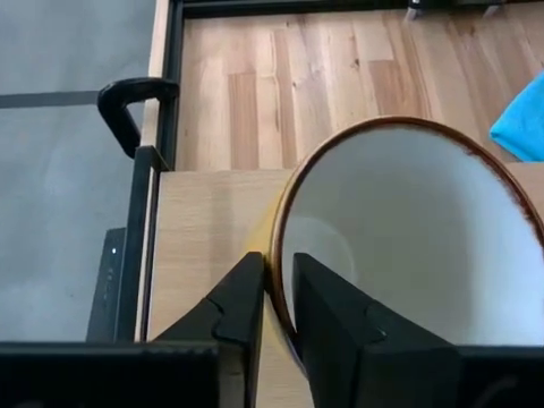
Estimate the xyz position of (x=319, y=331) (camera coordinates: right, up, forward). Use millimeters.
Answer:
(10, -28, 81)

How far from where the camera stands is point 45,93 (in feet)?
4.873

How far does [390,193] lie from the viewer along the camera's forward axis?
0.453 feet

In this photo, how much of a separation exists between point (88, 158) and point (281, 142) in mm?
1172

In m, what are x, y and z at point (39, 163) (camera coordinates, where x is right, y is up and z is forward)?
(-0.898, 0.155, 1.355)

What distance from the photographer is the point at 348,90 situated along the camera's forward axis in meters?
0.471

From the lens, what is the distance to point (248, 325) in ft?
0.210

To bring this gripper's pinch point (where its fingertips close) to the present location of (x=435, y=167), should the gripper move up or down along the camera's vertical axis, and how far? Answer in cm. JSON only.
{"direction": "up", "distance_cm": 3.3}

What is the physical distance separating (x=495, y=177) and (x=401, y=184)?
0.101 ft

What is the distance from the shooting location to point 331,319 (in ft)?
0.239

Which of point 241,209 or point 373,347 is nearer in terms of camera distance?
point 373,347

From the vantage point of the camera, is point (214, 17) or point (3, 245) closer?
point (214, 17)

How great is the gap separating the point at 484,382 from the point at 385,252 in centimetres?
11.0

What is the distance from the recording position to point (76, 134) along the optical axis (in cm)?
140.6

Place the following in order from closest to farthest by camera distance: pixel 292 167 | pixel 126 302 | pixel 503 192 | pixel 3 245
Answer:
1. pixel 503 192
2. pixel 126 302
3. pixel 292 167
4. pixel 3 245

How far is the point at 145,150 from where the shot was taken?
23.8cm

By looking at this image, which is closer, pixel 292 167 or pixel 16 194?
pixel 292 167

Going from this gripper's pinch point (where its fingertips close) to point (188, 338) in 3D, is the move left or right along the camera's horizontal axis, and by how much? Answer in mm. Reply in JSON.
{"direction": "left", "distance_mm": 17}

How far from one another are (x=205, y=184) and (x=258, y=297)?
0.187 m

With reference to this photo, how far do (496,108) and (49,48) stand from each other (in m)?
1.796

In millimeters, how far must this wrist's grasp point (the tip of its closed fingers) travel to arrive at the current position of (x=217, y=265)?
134

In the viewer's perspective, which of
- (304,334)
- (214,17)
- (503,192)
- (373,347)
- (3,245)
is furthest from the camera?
(3,245)

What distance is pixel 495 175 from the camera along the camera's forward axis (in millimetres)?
131

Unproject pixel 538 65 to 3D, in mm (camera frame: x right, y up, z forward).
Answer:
(340, 177, 487)

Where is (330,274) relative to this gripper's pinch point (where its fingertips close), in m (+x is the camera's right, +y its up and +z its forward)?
(0.011, 0.003, -0.021)

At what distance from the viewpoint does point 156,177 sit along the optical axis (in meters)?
0.249

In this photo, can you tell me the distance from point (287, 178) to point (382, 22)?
0.373 metres
